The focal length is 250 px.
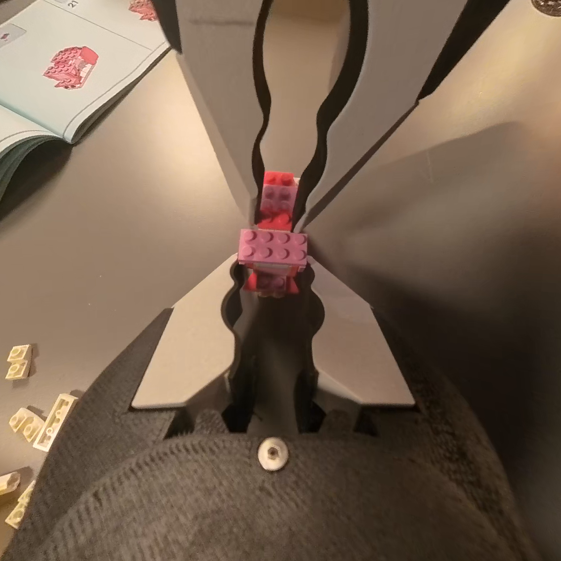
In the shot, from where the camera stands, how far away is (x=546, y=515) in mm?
122

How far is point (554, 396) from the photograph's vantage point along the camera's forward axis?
5.47 inches

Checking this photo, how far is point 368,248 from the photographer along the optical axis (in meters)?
0.161

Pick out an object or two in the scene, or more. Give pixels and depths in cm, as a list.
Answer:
- open instruction booklet [44, 67]: 18.7 cm

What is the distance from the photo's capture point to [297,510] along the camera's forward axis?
0.042 metres

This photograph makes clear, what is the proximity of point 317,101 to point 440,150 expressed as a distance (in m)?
0.099

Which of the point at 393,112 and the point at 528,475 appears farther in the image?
the point at 528,475

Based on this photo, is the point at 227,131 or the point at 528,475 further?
the point at 528,475

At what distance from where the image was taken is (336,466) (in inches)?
1.89

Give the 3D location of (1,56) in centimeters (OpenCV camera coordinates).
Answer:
(-21.1, -16.9, 18.7)

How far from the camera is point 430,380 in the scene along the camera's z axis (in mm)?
69

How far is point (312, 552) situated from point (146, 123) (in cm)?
23.4

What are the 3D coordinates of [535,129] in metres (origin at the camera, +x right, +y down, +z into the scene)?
(0.195, -0.115, 0.196)

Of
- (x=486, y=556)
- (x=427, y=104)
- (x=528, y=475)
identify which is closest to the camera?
(x=486, y=556)

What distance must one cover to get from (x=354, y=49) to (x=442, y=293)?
13.6 cm

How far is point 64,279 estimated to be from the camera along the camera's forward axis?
145mm

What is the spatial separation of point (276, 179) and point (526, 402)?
0.181 m

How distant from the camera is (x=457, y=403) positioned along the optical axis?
0.209 feet
